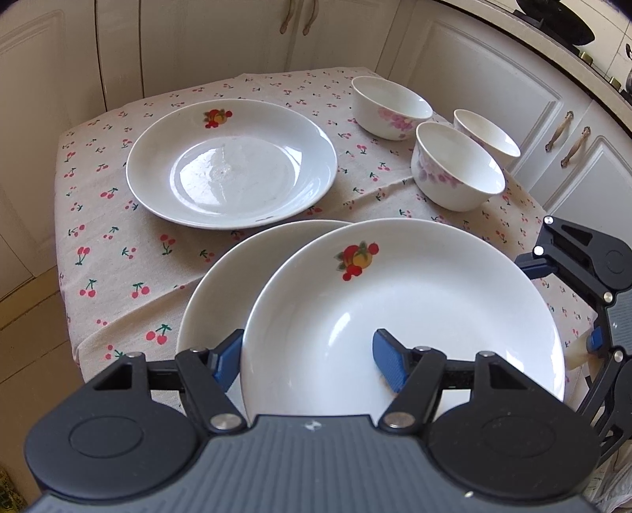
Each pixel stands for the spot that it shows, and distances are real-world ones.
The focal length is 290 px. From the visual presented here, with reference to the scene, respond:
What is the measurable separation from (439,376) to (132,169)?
0.24m

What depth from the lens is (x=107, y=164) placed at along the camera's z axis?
231mm

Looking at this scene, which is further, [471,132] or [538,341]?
[471,132]

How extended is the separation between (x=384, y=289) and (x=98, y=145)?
326 mm

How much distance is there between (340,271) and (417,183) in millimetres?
169

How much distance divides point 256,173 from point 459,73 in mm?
774

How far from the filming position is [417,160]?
0.27m

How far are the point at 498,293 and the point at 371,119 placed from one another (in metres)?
0.24

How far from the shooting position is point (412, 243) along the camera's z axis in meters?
0.18

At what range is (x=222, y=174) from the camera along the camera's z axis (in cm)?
24.9

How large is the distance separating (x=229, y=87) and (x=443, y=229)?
34.9 cm

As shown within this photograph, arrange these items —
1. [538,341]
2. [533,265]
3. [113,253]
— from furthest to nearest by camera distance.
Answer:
[113,253] → [533,265] → [538,341]

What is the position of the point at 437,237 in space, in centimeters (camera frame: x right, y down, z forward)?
(7.9, -1.8, 17.5)

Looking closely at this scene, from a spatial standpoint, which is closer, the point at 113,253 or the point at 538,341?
the point at 538,341

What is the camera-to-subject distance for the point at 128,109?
286 millimetres

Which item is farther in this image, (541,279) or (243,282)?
(541,279)

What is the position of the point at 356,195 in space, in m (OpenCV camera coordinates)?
(0.040, -0.066, 0.268)

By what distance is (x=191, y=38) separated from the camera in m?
0.43

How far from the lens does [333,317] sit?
163 millimetres

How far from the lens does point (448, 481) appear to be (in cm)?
3.8

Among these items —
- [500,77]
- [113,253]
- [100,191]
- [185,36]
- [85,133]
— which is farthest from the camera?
[500,77]

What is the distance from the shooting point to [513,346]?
14.6 centimetres

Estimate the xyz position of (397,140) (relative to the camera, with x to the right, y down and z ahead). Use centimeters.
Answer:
(11.0, -16.3, 34.8)
